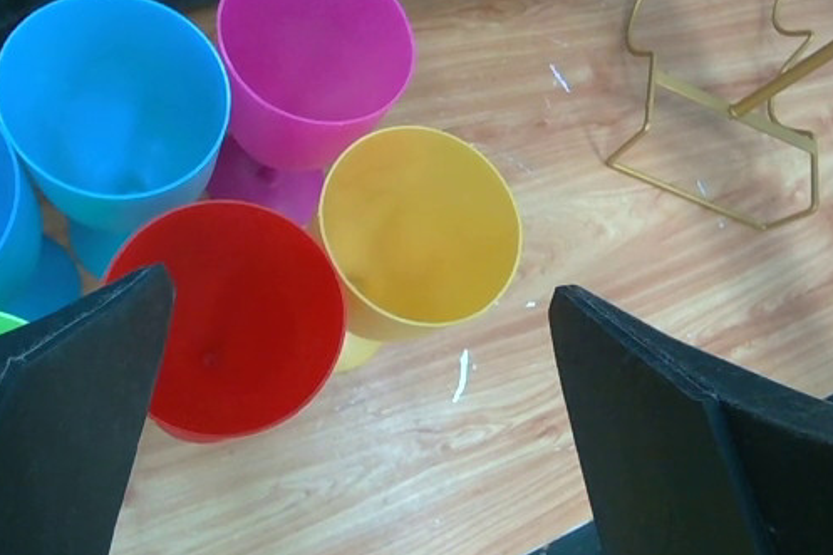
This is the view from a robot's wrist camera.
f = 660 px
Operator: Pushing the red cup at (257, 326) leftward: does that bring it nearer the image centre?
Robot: No
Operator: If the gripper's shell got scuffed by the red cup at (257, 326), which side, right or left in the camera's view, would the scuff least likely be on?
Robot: Right
